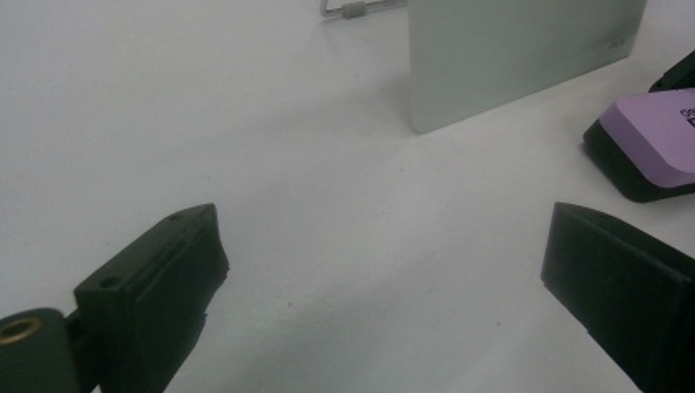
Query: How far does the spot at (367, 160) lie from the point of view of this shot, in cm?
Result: 19.0
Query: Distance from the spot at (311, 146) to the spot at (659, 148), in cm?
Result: 16.6
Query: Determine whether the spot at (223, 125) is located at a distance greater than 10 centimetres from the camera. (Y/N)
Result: Y.
